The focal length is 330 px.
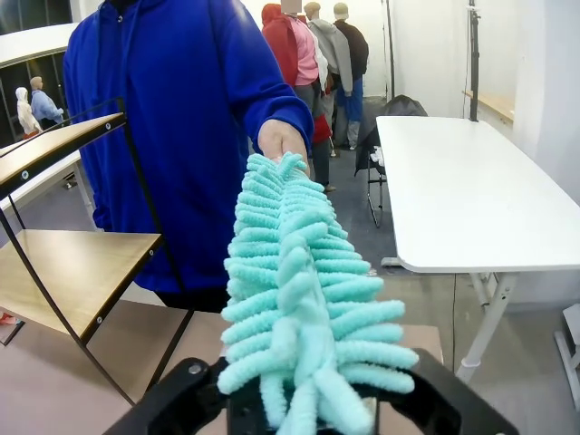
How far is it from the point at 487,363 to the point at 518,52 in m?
1.43

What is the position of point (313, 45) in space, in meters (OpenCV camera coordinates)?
(0.160, -1.321, 2.125)

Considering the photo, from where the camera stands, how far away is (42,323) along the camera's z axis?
300mm

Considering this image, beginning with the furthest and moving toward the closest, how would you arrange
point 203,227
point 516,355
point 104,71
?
point 516,355, point 203,227, point 104,71

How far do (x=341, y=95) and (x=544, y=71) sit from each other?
2.46 meters

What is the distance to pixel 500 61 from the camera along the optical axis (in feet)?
7.69

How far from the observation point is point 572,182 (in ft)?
3.52

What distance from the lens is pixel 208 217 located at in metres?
0.65

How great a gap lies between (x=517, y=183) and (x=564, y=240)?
0.30m

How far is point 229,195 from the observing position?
0.65m

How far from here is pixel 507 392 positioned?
1024mm

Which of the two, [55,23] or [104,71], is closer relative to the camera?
[104,71]

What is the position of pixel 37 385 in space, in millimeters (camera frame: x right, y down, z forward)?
(-437, 273, 388)

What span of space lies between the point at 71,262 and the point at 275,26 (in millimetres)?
2170

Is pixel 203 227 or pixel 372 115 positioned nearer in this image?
pixel 203 227

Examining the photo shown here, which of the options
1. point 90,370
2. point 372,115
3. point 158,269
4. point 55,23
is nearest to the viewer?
point 90,370

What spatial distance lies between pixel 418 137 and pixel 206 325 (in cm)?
108.8

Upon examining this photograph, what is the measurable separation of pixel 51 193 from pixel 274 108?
4152mm

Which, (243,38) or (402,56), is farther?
(402,56)

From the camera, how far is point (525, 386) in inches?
40.07

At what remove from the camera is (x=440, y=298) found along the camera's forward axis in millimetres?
1570

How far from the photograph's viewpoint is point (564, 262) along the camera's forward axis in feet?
1.69

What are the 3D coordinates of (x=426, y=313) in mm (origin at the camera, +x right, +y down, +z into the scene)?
(680, 433, 1507)
